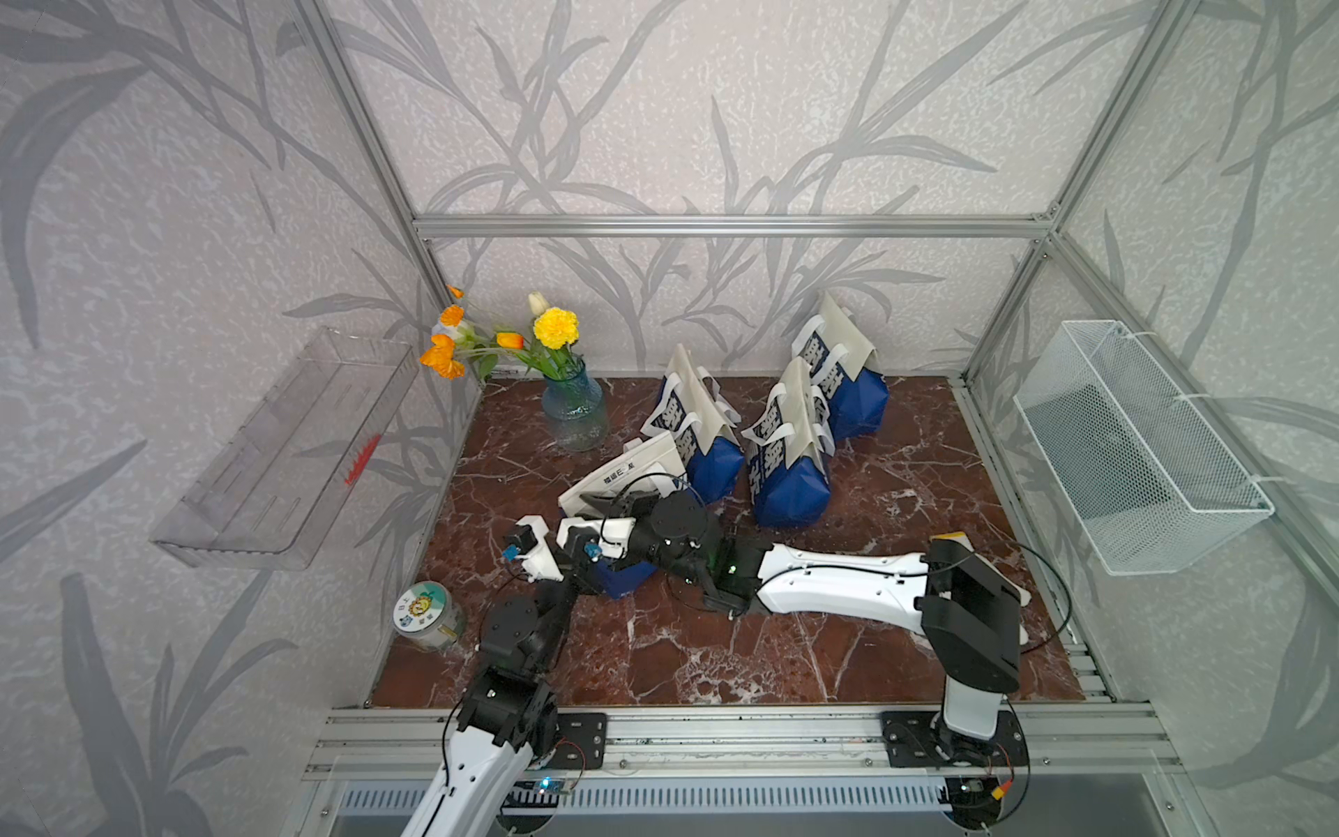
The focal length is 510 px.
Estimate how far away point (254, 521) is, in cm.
61.9
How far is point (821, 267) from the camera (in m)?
1.07
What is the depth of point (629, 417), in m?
1.15
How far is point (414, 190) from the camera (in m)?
0.92
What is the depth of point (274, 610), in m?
0.69
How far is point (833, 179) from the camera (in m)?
0.92
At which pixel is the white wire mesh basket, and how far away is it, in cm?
(1162, 510), 61.6 cm
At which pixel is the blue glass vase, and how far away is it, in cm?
(575, 413), 101.0 cm
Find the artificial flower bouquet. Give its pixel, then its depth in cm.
(455, 340), 92.9 cm
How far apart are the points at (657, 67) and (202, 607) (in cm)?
92.9
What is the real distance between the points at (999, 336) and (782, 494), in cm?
65.1
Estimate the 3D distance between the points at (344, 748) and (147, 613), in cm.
37.0
